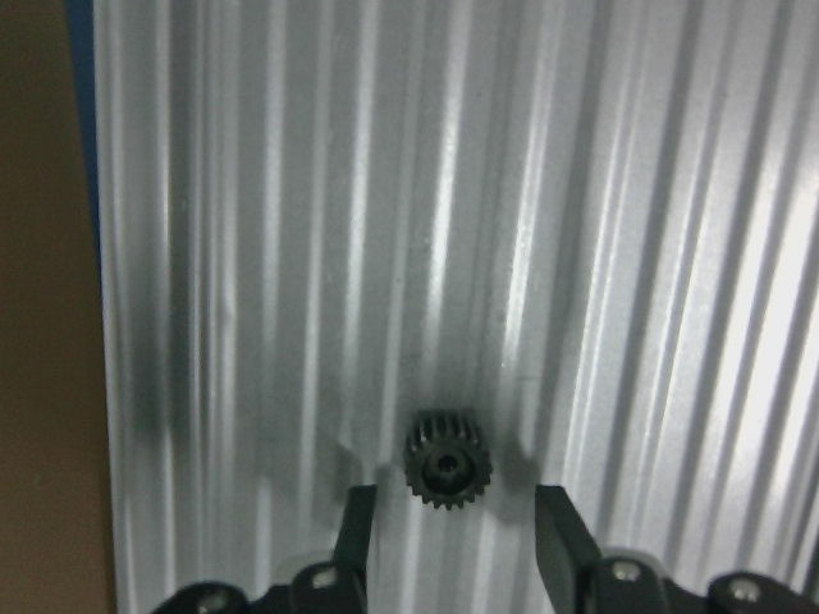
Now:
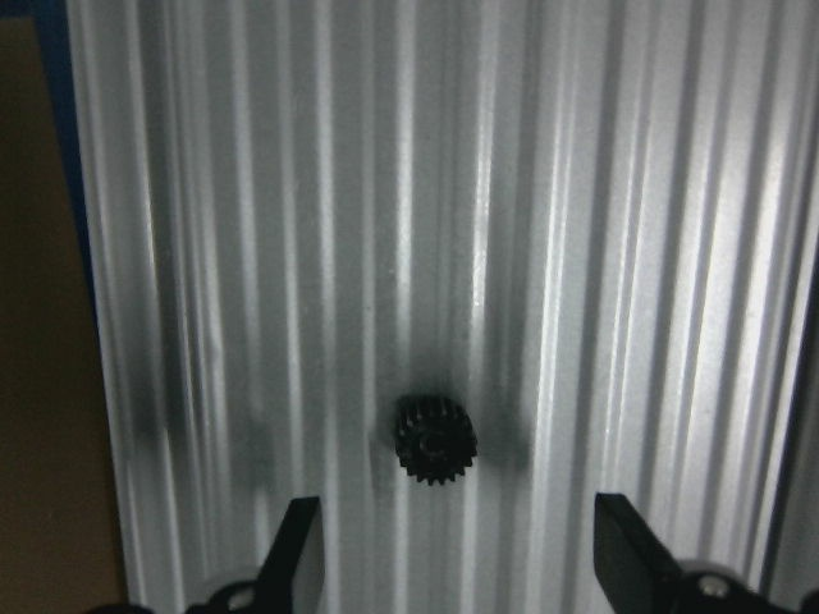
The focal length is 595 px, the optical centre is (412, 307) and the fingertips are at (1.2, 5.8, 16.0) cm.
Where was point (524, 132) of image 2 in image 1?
[586, 95]
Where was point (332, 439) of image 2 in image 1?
[347, 422]
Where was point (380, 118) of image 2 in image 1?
[428, 68]
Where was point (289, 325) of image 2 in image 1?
[310, 292]
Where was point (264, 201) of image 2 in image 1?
[293, 152]
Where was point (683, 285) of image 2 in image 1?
[746, 280]
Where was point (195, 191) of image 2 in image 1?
[218, 135]
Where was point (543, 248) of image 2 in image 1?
[595, 228]
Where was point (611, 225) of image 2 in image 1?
[672, 207]
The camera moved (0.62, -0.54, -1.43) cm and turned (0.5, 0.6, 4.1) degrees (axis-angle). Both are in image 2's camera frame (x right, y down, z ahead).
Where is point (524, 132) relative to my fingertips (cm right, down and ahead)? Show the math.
Same point in image 1: (586, 95)
Lens distortion: small
Corrected for the turn = (586, 95) rotated by (-0.5, -0.6, -4.1) degrees = (563, 90)
Shift in y = 90 - 132 = -42 px
Pixels from centre = 90 - 307 = -217 px
Depth = (focal length × move down - pixels from centre × move ahead) / shift = (595 × (-0.54) - (-217) × (-1.43)) / (-42) = (-321.3 - 310.31) / (-42) = -631.61 / (-42) = 15.0 cm
Right of the camera = (x - centre x) × depth / focal length = (524 - 412) × 15.0 / 595 = 2.8 cm
Down from the camera = (y - centre y) × depth / focal length = (132 - 307) × 15.0 / 595 = -4.4 cm
Offset = (right, down, depth) - fingertips = (2.8, -4.4, 15.0) - (1.2, 5.8, 16.0) = (1.6, -10.2, -1.0) cm
If I closed now, would that point be between the fingertips? no
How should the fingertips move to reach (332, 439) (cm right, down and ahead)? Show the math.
Same point in image 1: (347, 422)
Lens distortion: small
Corrected for the turn = (347, 422) rotated by (-0.5, -0.6, -4.1) degrees = (349, 432)
Shift in x = 349 - 332 = 17 px
Pixels from centre = 349 - 412 = -63 px
Depth = (focal length × move right - pixels from centre × move ahead) / shift = (595 × 0.62 - (-63) × (-1.43)) / 17 = (368.9 - 90.09) / 17 = 278.81 / 17 = 16.4 cm
Right of the camera = (x - centre x) × depth / focal length = (332 - 412) × 16.4 / 595 = -2.2 cm
Down from the camera = (y - centre y) × depth / focal length = (439 - 307) × 16.4 / 595 = 3.6 cm
Offset = (right, down, depth) - fingertips = (-2.2, 3.6, 16.4) - (1.2, 5.8, 16.0) = (-3.4, -2.2, 0.4) cm
If I closed now, would that point be between the fingertips? no
